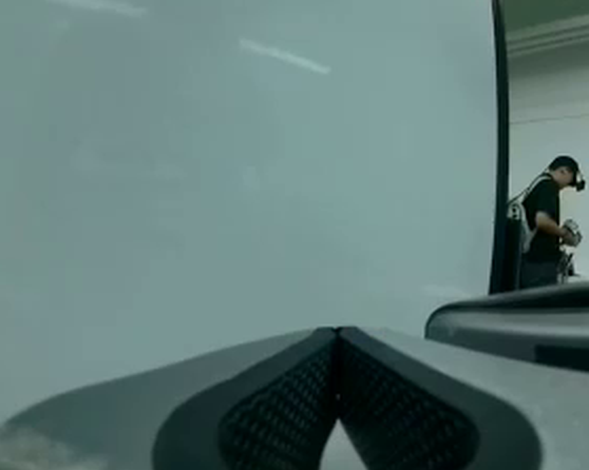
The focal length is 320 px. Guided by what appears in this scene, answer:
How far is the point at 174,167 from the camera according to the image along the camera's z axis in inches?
5.09

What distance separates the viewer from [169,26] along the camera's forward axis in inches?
4.54

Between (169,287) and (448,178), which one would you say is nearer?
(169,287)

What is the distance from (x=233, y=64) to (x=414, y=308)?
0.19 meters

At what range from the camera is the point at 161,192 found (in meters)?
0.13

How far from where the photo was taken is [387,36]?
17.4 centimetres

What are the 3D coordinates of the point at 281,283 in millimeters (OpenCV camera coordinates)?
(-6, 25, 164)

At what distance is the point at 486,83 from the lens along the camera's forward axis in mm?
232

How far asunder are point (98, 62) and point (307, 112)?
0.10m

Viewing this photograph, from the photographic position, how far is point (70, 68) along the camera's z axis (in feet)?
0.33

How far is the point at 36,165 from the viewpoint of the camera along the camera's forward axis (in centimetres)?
10.3

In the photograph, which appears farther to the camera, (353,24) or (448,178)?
(448,178)

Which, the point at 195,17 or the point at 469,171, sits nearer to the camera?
the point at 195,17

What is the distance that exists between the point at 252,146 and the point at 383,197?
3.52 inches

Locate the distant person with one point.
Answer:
(549, 224)

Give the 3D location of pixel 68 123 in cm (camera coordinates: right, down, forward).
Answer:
(-8.8, -3.9, 10.5)

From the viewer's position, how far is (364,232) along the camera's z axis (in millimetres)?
187

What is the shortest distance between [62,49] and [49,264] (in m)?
0.08
